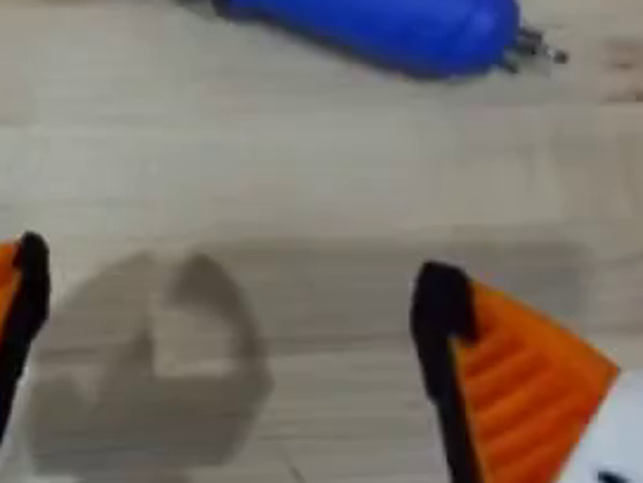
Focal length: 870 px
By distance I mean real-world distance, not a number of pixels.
straight-line distance point x=533, y=102 to point x=263, y=5 = 11.6 centimeters.
point x=582, y=91 ↔ point x=360, y=448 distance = 16.5 centimeters.
distance from camera to point x=263, y=5 = 31.1 centimeters.
estimated depth of point x=360, y=448 = 32.9 centimeters.
sensor-to-point x=322, y=356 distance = 33.0 centimeters.
3D dist point x=22, y=76 to point x=322, y=356 = 15.6 centimeters.
point x=69, y=358 depth from viewpoint = 31.3 centimeters.
